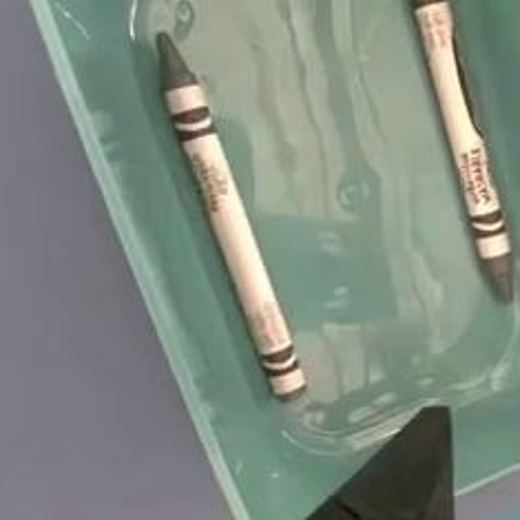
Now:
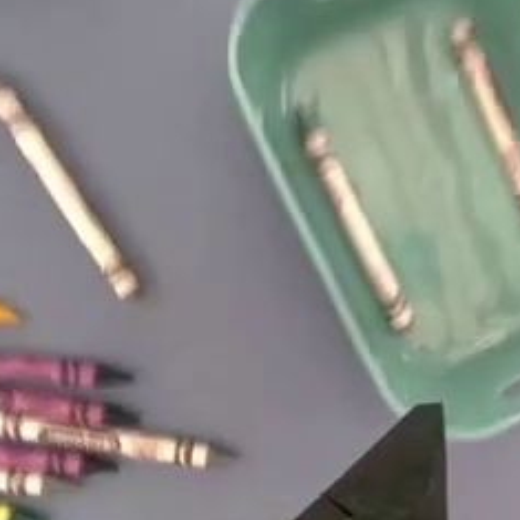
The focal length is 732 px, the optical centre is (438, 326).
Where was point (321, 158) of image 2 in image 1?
[188, 118]
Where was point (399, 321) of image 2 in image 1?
[285, 381]
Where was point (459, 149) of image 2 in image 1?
[397, 141]
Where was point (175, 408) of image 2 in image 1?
out of view
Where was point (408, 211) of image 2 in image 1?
[310, 222]
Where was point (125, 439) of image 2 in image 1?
out of view
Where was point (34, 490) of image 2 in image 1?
out of view
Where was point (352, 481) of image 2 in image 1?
on the gripper
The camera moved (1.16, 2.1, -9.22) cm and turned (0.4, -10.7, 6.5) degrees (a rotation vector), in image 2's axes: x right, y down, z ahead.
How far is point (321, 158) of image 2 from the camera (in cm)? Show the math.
Match in image 1: (188, 118)
Lens distortion: small
With the camera's turn undone = (188, 118) rotated by (-0.4, 10.7, -6.5) degrees = (313, 154)
Parallax in x = 313 − 321 = -8 px, too small to triangulate
Depth by eye ≈ 27.2 cm
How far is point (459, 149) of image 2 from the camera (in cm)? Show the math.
Match in image 1: (397, 141)
Lens distortion: small
With the camera's turn undone = (397, 141) rotated by (-0.4, 10.7, -6.5) degrees = (513, 144)
Parallax in x = 513 − 459 = 54 px
Pixels from centre = 513 − 438 = 75 px
Depth = (focal length × move right − pixels from centre × move ahead) / parallax = (732 × 1.16 − 75 × (-9.22)) / 54 = (849.12 − (-691.5)) / 54 = 1540.62 / 54 = 28.5 cm
